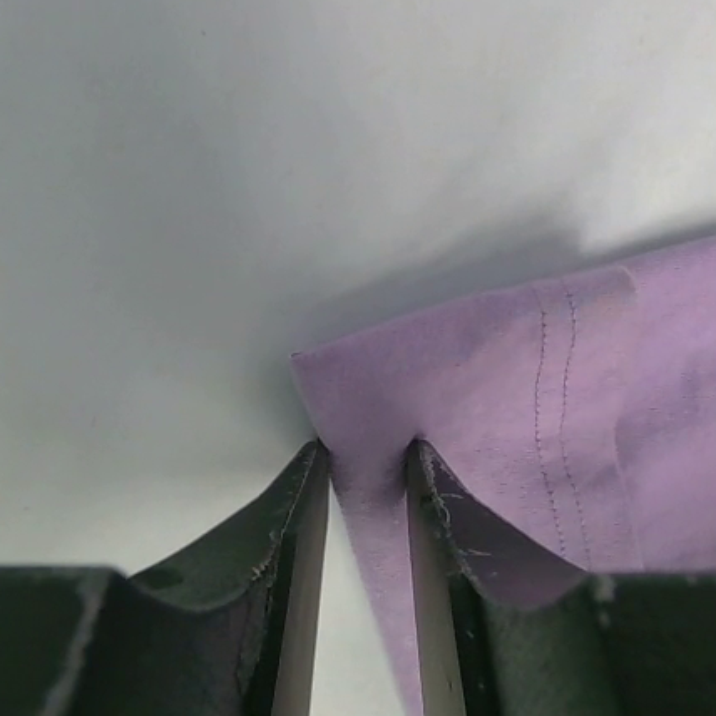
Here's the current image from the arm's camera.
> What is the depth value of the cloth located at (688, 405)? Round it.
Approx. 17 centimetres.
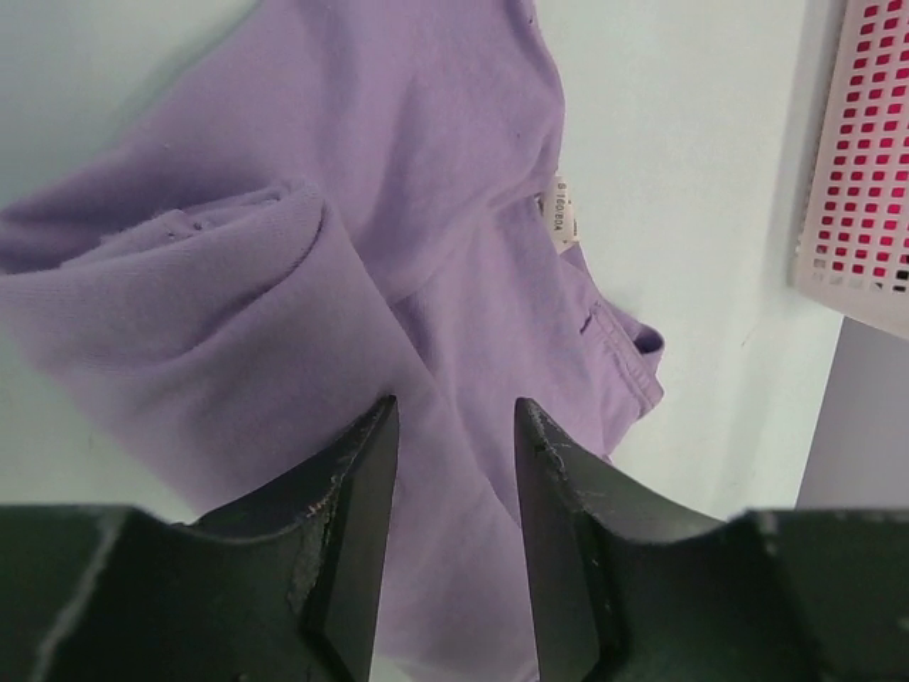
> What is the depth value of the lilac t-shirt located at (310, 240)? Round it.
Approx. 13 centimetres.
